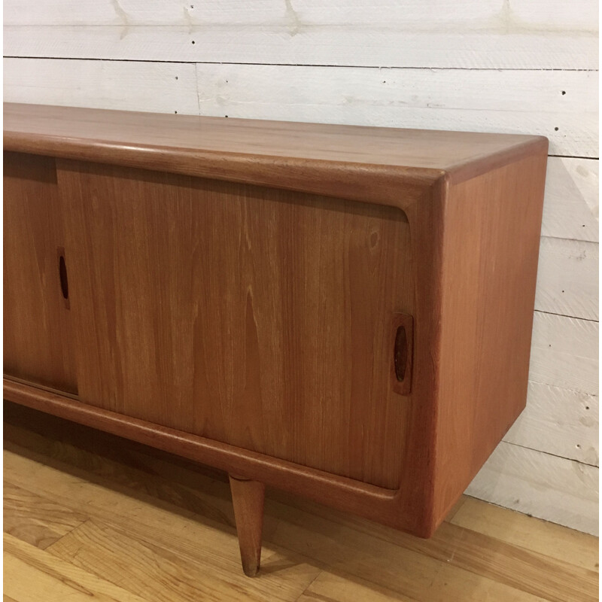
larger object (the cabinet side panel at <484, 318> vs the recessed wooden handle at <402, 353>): the cabinet side panel
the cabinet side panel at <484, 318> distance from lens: 1.8 metres
